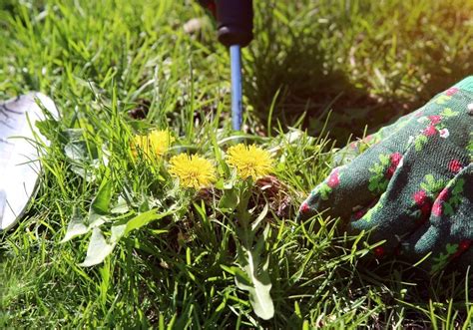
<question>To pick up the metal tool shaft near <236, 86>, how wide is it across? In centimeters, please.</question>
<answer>0.7 cm</answer>
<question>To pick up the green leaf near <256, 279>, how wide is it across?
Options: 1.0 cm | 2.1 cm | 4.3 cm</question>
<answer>2.1 cm</answer>
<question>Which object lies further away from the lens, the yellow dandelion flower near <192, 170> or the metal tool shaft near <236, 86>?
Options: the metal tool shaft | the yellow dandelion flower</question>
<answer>the metal tool shaft</answer>
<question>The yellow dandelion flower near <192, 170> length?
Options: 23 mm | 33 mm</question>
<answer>33 mm</answer>
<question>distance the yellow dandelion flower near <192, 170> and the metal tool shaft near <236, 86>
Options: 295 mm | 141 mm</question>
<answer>141 mm</answer>
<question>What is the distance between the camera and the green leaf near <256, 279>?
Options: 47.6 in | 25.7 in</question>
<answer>25.7 in</answer>
